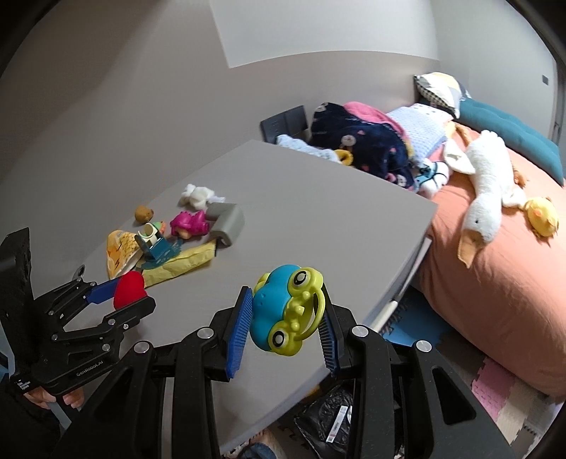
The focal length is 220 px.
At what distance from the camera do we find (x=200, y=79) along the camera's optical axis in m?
0.376

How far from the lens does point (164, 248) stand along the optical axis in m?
0.299

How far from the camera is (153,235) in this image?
283 millimetres

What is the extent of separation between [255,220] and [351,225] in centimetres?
13.8

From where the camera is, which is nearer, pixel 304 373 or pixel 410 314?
pixel 304 373

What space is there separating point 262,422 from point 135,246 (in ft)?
1.022

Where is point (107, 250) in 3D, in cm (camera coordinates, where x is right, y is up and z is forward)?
(-32.5, -2.5, 30.7)

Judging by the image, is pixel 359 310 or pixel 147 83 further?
pixel 147 83

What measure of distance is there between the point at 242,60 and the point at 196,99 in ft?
0.526

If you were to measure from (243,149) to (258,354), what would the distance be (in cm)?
47.5

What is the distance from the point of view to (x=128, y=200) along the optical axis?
408 mm

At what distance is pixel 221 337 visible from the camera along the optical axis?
75 mm

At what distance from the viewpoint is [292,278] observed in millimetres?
112

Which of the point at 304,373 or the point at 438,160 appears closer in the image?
the point at 304,373

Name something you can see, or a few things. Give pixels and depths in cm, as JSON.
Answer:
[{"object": "desk", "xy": [318, 219], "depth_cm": 29.5}, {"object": "blue-and-green frog toy", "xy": [288, 310], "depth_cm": 9.9}]

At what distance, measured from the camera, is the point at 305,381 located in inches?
6.48

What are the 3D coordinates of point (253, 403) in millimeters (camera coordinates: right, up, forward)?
(-26, -154, 157)

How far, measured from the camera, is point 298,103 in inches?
23.13
